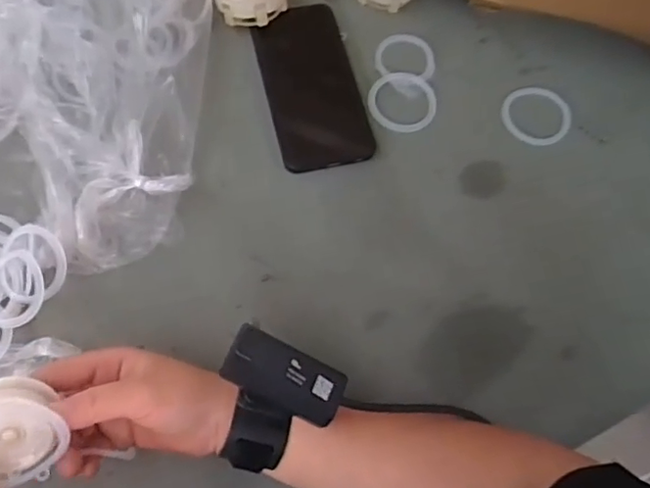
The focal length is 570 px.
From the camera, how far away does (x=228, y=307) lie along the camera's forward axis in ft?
1.408

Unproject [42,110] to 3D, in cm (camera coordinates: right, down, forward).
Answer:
(-19.3, -9.2, 37.1)

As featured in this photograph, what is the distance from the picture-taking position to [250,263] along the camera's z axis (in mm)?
437

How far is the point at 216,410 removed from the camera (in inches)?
13.38

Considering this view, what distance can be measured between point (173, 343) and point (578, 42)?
43.7 centimetres

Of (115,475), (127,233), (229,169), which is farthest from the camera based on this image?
(229,169)

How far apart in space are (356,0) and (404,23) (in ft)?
0.166

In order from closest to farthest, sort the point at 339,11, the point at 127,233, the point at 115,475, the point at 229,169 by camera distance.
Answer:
the point at 115,475
the point at 127,233
the point at 229,169
the point at 339,11

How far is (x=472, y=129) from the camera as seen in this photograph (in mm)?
495

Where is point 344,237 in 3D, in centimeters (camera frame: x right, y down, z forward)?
(1.4, -0.5, 44.3)

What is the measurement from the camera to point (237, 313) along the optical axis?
427 mm

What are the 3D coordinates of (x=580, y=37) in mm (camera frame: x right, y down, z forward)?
(227, -185, 519)

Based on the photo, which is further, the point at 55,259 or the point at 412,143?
the point at 412,143

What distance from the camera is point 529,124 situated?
1.623 ft

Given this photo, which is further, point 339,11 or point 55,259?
point 339,11

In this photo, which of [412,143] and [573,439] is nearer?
[573,439]

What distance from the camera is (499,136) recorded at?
0.492m

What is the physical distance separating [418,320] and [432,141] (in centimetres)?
15.4

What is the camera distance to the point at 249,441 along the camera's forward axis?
33.7 centimetres

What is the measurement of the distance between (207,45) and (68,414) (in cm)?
31.9

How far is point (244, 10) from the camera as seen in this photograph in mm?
483

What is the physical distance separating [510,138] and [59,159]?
357 mm

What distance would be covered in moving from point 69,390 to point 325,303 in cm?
19.0
